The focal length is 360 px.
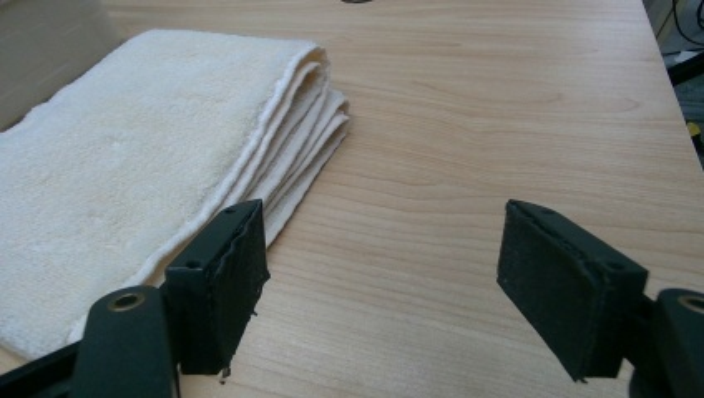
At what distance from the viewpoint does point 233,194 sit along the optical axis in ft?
0.548

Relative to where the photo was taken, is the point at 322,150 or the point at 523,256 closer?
the point at 523,256

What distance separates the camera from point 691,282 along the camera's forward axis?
0.476 ft

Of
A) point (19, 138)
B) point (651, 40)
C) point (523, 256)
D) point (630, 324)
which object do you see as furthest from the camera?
point (651, 40)

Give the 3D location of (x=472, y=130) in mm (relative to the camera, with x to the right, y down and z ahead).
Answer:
(74, -42, 220)

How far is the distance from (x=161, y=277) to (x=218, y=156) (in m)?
0.061

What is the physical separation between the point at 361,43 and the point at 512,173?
18.0 cm

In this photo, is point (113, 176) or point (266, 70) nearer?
point (113, 176)

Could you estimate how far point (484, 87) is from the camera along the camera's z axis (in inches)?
9.69

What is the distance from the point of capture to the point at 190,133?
0.180m

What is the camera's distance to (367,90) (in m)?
0.260

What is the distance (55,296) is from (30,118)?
0.397 feet

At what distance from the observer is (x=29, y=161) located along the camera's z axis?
0.572 ft

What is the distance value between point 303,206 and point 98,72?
0.517ft

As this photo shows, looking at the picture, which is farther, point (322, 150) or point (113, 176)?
point (322, 150)

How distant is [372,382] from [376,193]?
0.312 feet

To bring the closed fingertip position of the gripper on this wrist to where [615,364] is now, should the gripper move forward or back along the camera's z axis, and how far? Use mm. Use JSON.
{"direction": "back", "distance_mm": 47}

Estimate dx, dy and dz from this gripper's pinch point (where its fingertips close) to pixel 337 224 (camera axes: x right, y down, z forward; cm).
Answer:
(-1.6, 0.7, 7.3)

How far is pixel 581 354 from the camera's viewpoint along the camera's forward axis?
6.6 centimetres

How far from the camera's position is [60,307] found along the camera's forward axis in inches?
5.14

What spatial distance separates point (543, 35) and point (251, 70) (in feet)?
0.748

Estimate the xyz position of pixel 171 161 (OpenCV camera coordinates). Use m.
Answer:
(-0.085, -0.018, 0.171)

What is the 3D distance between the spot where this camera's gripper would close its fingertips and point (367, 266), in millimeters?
61

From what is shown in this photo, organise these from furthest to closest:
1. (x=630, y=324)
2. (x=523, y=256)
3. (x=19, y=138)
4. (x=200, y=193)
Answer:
(x=19, y=138), (x=200, y=193), (x=523, y=256), (x=630, y=324)

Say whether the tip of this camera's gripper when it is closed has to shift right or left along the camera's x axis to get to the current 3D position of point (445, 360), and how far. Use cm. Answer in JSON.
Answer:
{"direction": "right", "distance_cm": 2.7}

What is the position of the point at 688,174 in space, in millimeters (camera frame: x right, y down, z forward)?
(169, -12, 180)

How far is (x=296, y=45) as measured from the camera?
8.00 inches
